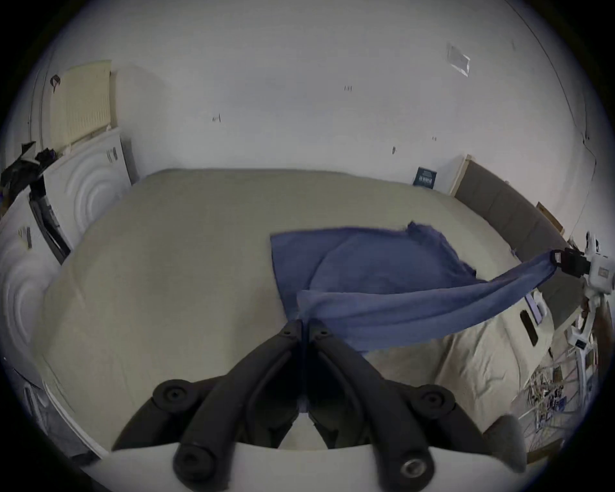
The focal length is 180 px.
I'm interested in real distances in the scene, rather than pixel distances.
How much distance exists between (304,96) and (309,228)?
68.5cm

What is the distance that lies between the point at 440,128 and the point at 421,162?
274 mm

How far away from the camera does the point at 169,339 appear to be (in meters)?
0.23

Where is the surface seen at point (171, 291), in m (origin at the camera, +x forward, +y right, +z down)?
(0.294, -0.271, 0.090)

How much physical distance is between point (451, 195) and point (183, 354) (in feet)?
5.21

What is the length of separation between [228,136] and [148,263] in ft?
2.44

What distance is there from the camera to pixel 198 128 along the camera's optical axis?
27.98 inches

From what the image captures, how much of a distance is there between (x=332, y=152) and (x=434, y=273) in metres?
0.77

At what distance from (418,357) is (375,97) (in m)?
1.06

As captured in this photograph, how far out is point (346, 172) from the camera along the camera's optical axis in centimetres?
95.2

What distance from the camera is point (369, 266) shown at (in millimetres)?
388

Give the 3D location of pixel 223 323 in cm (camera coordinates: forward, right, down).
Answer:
(27.2, -14.3, 13.2)

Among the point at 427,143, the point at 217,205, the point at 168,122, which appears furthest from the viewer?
the point at 427,143

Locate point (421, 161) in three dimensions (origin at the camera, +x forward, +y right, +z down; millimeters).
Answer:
(923, 710, -531)

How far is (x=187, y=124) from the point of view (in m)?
0.68

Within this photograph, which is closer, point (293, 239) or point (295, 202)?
point (293, 239)

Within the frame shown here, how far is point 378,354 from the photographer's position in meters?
0.26

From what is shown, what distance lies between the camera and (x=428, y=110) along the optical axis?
703mm

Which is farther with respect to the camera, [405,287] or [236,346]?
[405,287]

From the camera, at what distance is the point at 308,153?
2.857ft

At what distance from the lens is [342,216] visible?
565mm

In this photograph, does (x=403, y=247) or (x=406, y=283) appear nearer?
(x=406, y=283)

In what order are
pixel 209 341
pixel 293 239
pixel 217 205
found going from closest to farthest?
pixel 209 341 → pixel 293 239 → pixel 217 205
